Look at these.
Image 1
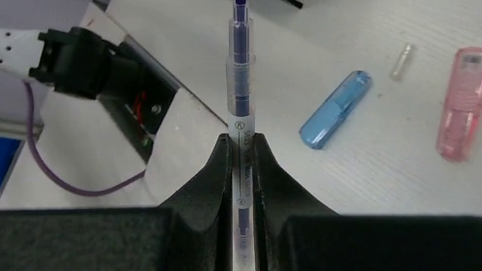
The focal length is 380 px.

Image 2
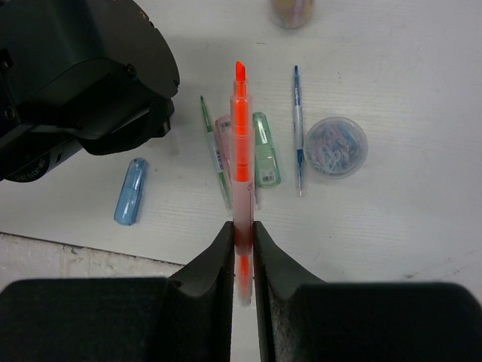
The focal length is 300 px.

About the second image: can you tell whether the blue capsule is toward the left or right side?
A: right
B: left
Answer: B
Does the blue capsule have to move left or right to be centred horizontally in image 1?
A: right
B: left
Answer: B
